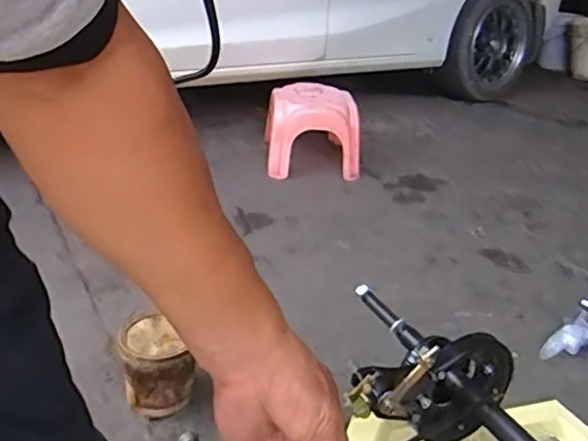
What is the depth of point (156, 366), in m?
0.919
